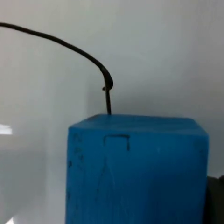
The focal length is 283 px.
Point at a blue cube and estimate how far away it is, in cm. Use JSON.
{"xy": [137, 168], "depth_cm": 10.1}
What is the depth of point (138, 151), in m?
0.101
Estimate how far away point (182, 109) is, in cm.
14.4
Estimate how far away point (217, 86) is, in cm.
13.9
